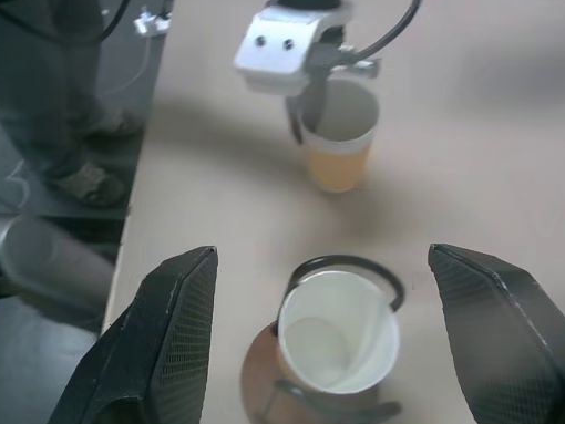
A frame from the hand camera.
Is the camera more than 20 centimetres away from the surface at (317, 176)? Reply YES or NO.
YES

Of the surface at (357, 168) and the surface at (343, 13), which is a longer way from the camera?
surface at (357, 168)

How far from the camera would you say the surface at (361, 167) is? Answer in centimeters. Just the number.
39.6

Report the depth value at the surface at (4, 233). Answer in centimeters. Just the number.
43.3

